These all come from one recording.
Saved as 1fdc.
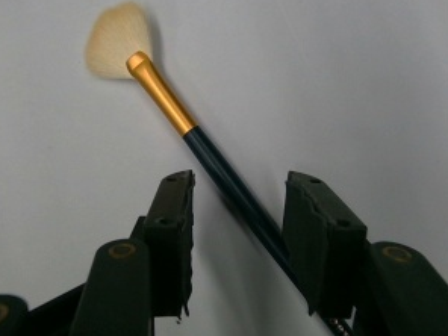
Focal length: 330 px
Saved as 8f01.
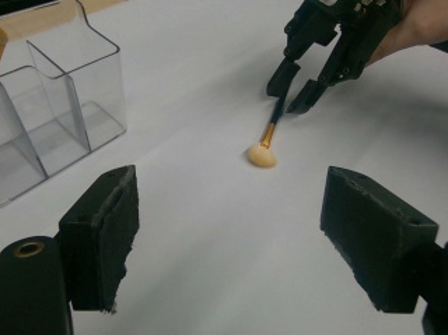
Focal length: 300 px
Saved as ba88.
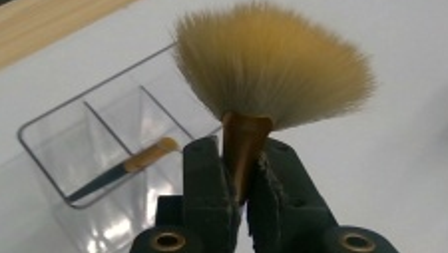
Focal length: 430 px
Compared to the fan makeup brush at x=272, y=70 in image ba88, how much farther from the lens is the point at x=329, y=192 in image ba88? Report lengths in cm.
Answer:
Approximately 26 centimeters.
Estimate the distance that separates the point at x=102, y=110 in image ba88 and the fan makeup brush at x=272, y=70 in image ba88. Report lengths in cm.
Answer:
roughly 19 centimeters
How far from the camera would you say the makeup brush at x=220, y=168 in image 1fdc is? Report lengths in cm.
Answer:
It's roughly 11 centimeters from the lens.
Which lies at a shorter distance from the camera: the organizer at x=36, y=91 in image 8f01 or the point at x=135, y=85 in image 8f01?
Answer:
It looks like the organizer at x=36, y=91 in image 8f01 is nearer.
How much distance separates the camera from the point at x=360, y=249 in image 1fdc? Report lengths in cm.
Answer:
Its depth is about 7 centimeters.
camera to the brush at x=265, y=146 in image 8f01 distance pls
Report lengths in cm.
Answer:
It's 29 centimeters away.
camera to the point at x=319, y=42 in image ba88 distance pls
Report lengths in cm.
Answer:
Roughly 10 centimeters from the viewpoint.
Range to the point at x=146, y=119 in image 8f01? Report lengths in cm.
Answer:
Looks like 30 centimeters.
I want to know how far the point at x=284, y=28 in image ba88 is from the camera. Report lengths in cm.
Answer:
Depth: 10 centimeters.
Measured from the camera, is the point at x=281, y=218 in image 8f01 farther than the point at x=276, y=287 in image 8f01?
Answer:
yes
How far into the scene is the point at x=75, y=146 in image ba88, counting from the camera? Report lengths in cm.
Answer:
Approximately 27 centimeters.
